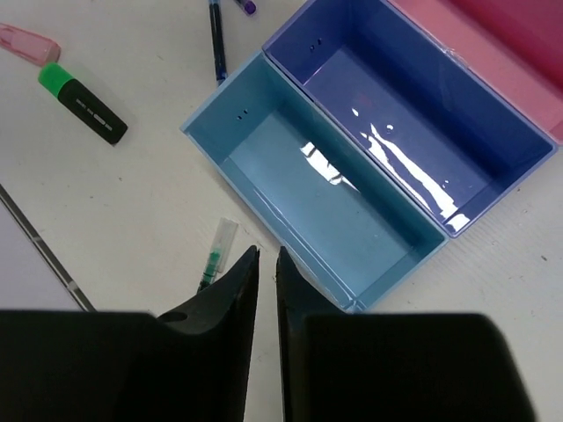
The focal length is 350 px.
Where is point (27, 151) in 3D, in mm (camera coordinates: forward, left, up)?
(348, 260, 66)

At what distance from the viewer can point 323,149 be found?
27.7 cm

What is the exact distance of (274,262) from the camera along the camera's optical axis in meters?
0.285

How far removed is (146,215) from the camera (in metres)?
0.313

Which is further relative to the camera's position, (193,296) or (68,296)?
(68,296)

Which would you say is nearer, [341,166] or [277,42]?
[277,42]

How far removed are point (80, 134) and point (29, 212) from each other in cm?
9.4

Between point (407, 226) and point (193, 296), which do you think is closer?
point (193, 296)

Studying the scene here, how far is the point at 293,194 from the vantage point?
0.925 ft

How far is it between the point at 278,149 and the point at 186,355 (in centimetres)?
24.5

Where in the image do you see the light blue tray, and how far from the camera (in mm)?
(325, 212), 275 mm

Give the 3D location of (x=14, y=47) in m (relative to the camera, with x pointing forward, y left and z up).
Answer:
(0.348, 0.273, 0.172)

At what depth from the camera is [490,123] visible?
0.693 feet

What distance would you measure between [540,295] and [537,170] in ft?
0.294

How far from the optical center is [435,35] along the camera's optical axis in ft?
0.873

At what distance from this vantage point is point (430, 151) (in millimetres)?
260

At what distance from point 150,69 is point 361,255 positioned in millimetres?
257

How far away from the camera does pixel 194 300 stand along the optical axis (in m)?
0.091
